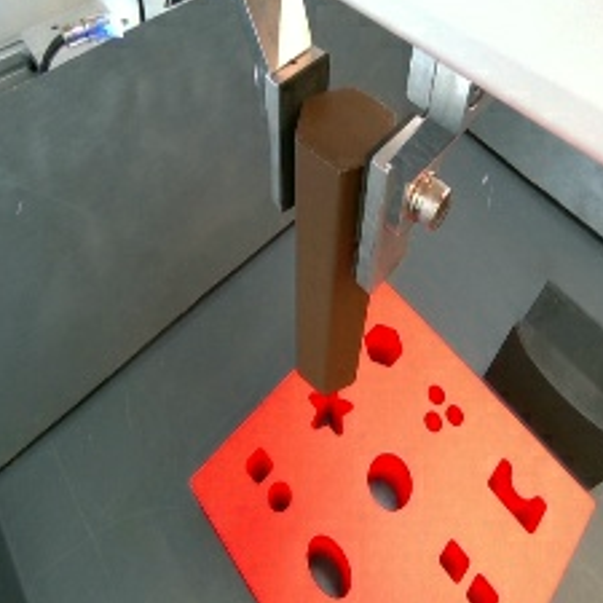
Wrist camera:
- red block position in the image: x=427, y=588
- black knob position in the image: Black knob not found
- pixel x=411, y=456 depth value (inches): 13.4
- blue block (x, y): Not in frame
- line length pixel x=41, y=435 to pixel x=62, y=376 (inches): 1.9
